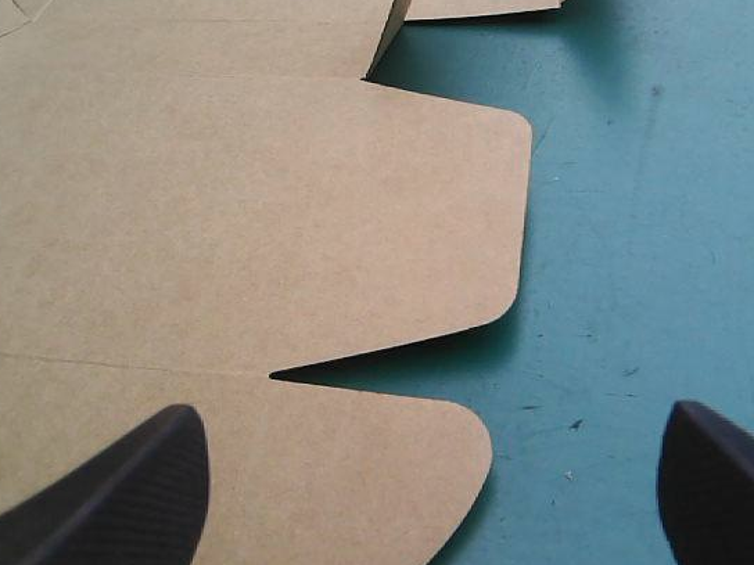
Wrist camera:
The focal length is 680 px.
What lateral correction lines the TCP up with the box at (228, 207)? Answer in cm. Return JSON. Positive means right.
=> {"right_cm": -10.2}
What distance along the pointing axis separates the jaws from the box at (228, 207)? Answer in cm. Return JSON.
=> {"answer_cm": 23.9}
